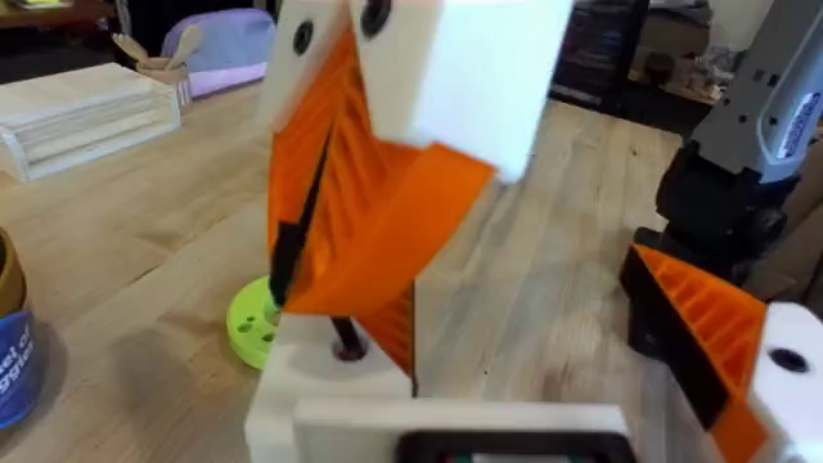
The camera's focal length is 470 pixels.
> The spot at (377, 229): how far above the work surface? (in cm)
22.9
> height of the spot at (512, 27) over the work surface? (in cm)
26.6
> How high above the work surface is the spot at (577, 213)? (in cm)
0.0
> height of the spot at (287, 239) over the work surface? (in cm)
20.7
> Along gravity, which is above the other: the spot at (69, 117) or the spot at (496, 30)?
spot at (496, 30)
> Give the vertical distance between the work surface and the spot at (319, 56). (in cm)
24.4
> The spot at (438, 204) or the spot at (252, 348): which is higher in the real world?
spot at (438, 204)
